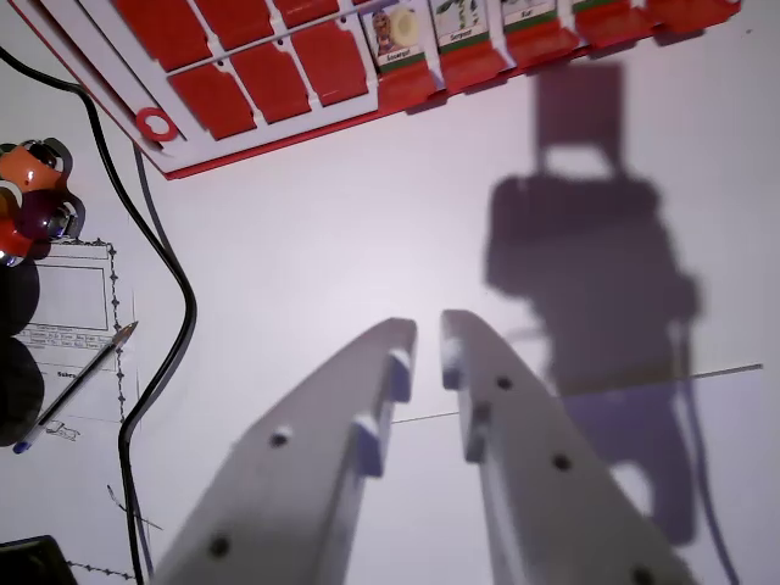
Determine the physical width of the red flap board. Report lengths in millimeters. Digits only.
27
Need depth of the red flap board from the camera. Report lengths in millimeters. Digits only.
201
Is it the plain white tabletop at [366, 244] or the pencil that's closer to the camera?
plain white tabletop
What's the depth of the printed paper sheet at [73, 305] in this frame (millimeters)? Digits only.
278
